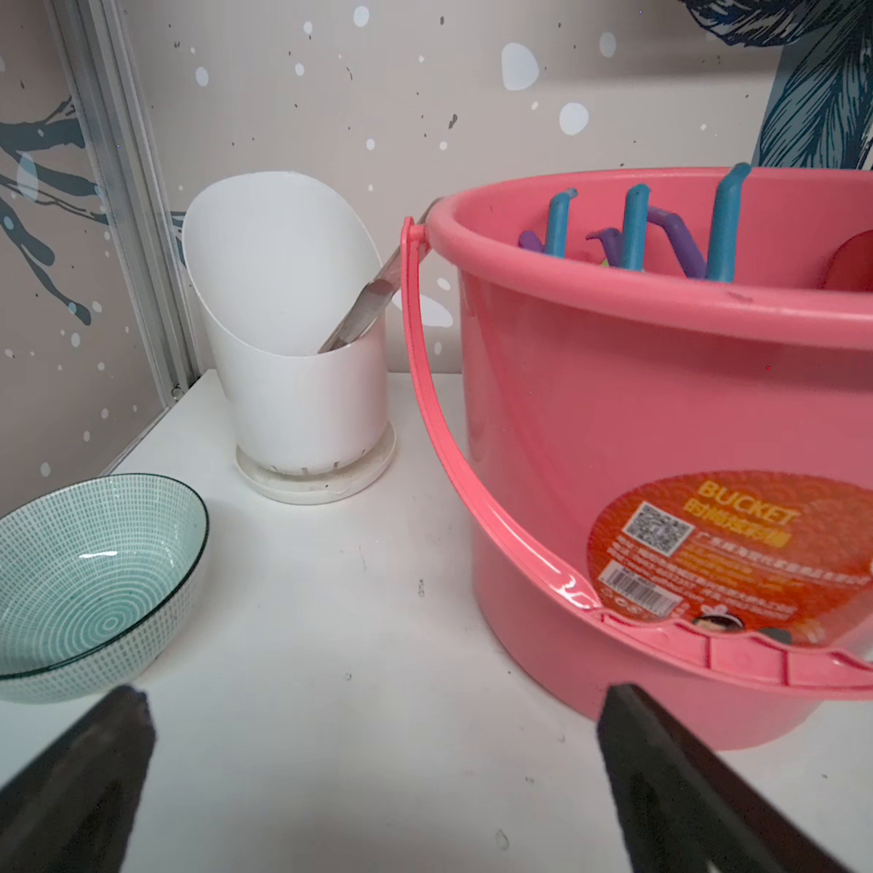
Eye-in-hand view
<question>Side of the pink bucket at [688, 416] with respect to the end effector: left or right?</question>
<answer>right</answer>
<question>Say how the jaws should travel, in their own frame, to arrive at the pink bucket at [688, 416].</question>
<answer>right by 2.9 in, then up by 1.5 in, then forward by 1.6 in</answer>
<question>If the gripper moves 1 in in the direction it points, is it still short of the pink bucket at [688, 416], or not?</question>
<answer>yes</answer>
